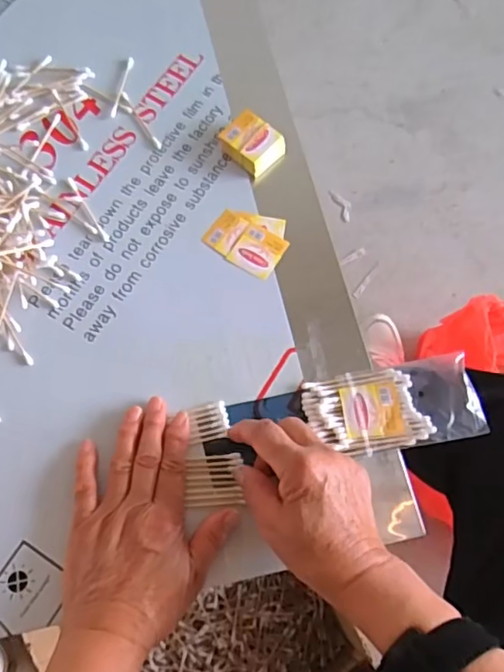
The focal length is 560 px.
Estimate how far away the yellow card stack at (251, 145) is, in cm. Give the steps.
Edge pixels: (229, 122), (275, 164)
True size ≈ 5.7 cm
Apparent size = √((275 − 229)² + (164 − 122)²) = 62 px
Distance = focal length × true size ÷ apparent size = 560 × 5.7 ÷ 62 = 51.5 cm
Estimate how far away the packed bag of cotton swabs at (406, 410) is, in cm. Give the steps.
Edge pixels: (307, 424), (476, 392)
True size ≈ 13.4 cm
Apparent size = √((476 − 307)² + (424 − 392)²) = 172 px
Distance = focal length × true size ÷ apparent size = 560 × 13.4 ÷ 172 = 43.6 cm
